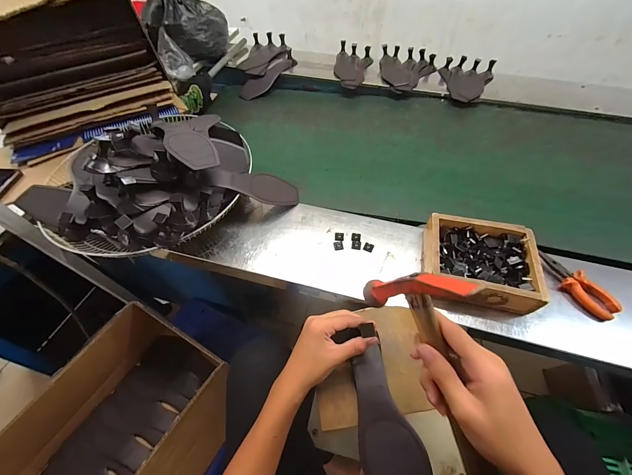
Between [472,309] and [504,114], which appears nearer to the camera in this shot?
[472,309]

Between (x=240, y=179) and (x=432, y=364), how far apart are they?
18.74 inches

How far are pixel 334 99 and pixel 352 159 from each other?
331mm

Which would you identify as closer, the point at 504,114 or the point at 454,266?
the point at 454,266

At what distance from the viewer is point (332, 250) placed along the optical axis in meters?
0.562

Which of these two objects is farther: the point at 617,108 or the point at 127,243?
the point at 617,108

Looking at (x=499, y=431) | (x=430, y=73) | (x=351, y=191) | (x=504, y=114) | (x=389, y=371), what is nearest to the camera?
(x=499, y=431)

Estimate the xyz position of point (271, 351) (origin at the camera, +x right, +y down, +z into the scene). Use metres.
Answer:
(-0.092, 0.232, 0.552)

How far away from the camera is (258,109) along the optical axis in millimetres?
984

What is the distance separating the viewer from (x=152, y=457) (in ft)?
1.665

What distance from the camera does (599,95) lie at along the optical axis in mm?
1124

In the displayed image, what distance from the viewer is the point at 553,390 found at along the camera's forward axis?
43.30 inches

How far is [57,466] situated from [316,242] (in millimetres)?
829

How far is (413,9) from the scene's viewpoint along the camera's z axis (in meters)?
1.644

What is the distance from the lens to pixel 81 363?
634mm

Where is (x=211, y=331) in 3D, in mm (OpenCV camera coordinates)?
(-394, 356, 1027)

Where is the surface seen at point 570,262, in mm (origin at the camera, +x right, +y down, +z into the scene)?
(578, 56, 615)

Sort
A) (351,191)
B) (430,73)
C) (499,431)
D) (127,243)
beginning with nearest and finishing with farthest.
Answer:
1. (499,431)
2. (127,243)
3. (351,191)
4. (430,73)

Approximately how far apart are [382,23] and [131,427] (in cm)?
227.6

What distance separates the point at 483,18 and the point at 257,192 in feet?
6.340

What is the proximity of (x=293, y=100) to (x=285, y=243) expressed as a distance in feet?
2.196

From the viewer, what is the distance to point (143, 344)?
796 millimetres

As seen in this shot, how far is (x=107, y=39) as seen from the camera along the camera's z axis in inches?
32.98
